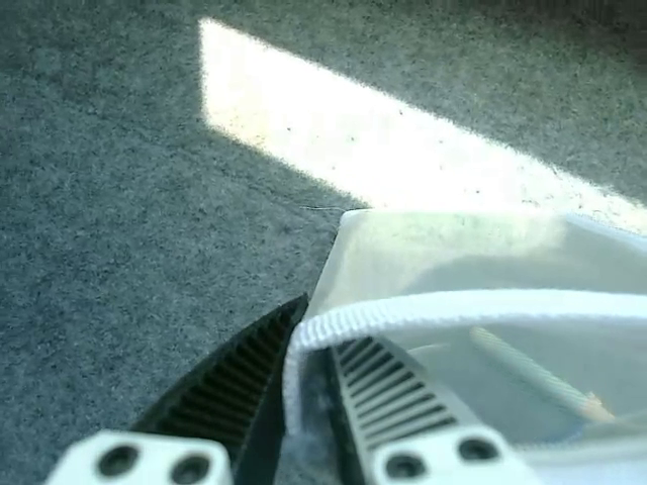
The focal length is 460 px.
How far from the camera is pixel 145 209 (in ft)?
0.944

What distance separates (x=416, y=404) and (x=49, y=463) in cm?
24.9

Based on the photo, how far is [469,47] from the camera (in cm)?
31.9

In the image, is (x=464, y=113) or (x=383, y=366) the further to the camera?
(x=464, y=113)

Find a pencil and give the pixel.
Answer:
(536,377)

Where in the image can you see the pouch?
(455, 263)

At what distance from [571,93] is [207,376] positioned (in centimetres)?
31.4

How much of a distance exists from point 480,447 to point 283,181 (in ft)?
0.773

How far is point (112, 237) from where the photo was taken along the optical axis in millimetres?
282

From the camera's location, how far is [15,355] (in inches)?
10.34

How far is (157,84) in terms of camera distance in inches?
12.13

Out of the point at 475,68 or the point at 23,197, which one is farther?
the point at 475,68

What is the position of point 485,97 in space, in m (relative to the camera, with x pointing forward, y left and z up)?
(0.310, -0.109, 0.099)

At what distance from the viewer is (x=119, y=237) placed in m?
0.283

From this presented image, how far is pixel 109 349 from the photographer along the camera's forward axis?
267 mm

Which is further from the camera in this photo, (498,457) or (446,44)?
(446,44)

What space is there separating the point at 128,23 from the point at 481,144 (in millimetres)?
255

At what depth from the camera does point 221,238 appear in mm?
285

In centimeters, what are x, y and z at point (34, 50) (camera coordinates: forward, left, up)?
(31.0, 19.6, 13.2)
